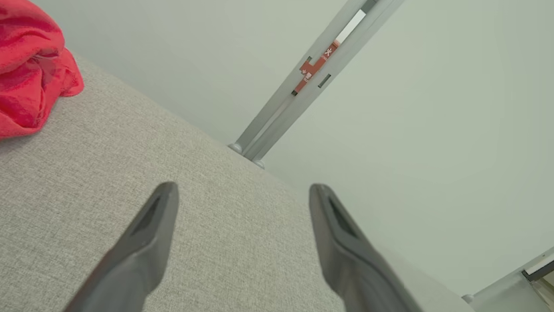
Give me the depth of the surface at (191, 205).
Relative to the camera, the surface at (191, 205) sits at a depth of 30.3 centimetres.
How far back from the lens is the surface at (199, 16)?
The surface at (199, 16) lies at roughly 65.5 centimetres from the camera.
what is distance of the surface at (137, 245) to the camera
The surface at (137, 245) appears at a camera distance of 7.4 centimetres.
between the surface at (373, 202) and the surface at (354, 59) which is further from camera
Checking the surface at (373, 202) against the surface at (354, 59), the farther from the camera turns out to be the surface at (373, 202).
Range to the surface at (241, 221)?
The depth of the surface at (241, 221) is 33.9 centimetres.
